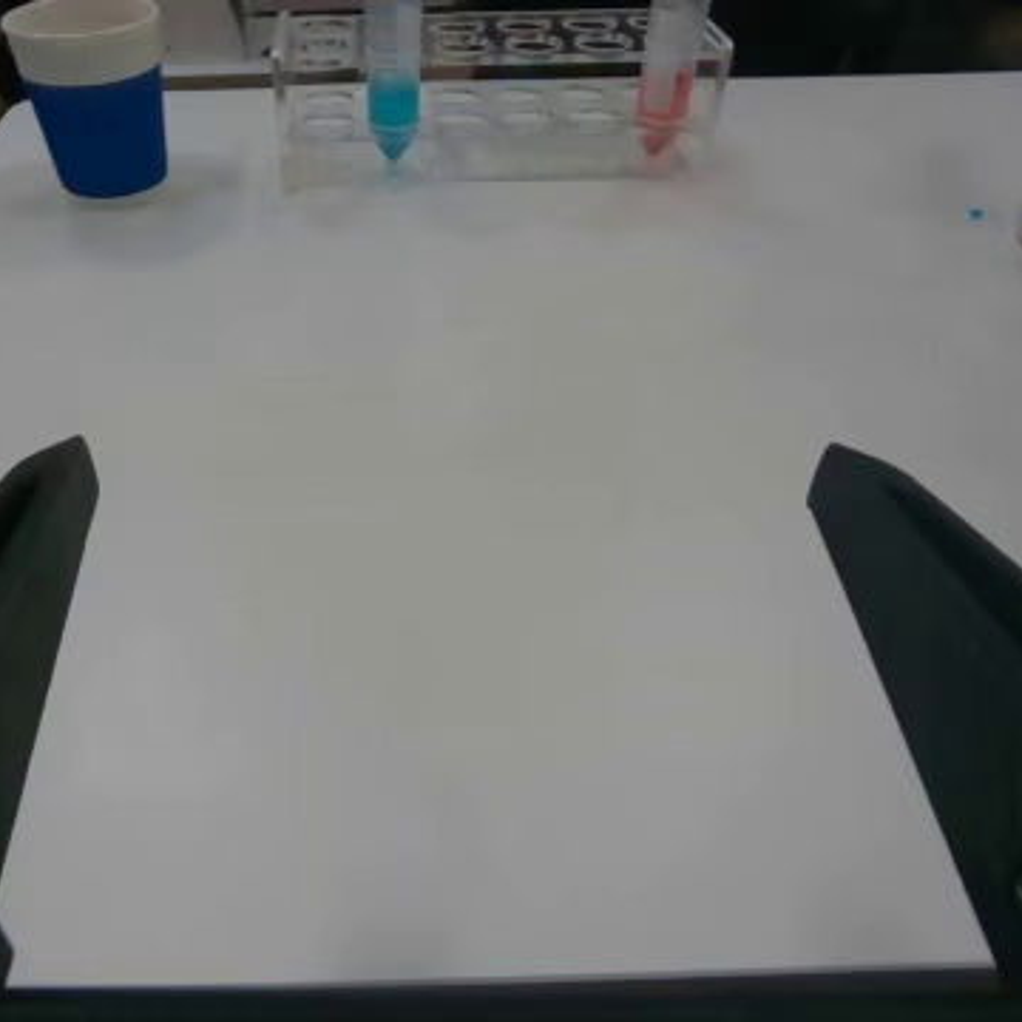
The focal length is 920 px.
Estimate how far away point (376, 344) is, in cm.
39.8
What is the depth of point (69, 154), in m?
0.476
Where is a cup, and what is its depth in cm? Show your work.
Pixel: (86, 112)
Opposite edges: (31, 102), (159, 94)
Size in pixels = √((159 − 31)² + (102 − 94)²) = 128 px
Actual size ≈ 6.3 cm
Distance from the camera = focal length × actual size ÷ size in pixels = 920 × 6.3 ÷ 128 = 45.3 cm
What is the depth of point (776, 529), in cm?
31.2
